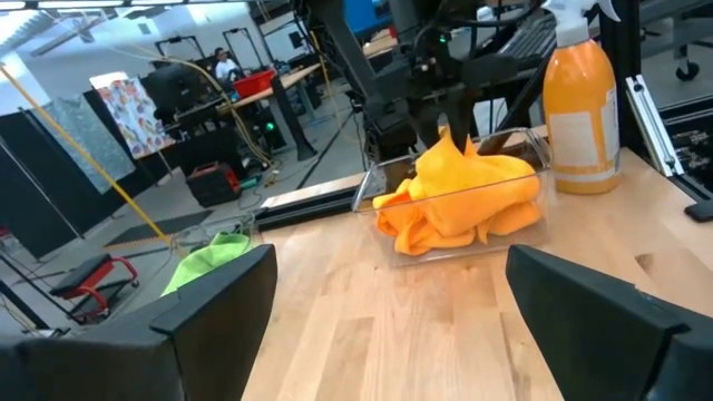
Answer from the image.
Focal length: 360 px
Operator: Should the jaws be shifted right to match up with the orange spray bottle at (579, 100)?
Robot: yes
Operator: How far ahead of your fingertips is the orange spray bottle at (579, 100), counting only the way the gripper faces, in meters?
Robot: About 0.356m, forward only.
